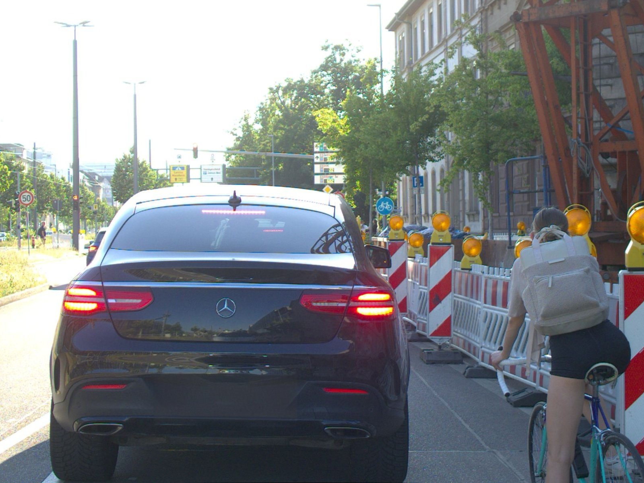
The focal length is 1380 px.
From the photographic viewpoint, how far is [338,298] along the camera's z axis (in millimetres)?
7105

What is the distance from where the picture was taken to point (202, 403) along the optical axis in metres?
7.02

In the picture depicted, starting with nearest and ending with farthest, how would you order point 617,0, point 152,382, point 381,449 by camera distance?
point 152,382, point 381,449, point 617,0

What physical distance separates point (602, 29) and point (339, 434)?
991cm

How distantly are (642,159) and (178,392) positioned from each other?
33.4ft

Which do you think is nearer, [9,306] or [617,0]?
[617,0]

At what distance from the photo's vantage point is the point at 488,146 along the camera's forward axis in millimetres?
30582

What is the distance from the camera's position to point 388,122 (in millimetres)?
43877

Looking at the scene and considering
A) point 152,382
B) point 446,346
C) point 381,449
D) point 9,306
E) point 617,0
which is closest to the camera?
point 152,382

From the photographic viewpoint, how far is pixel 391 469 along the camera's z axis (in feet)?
24.7

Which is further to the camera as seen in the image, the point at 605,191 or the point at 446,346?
the point at 446,346

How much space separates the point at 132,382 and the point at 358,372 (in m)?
1.15

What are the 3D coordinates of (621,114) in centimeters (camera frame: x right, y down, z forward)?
(361, -152, 1667)

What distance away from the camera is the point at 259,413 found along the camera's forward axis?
702 centimetres

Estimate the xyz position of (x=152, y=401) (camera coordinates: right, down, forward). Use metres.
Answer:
(-0.85, 0.80, 6.94)

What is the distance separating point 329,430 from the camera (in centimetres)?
699

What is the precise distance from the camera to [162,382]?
695 centimetres

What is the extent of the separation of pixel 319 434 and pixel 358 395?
278mm

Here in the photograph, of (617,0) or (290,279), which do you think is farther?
(617,0)

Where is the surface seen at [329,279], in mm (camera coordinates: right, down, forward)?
(36, 193, 7084)

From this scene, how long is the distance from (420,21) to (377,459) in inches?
2511

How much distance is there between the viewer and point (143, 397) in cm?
702

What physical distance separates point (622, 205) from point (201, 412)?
992 cm
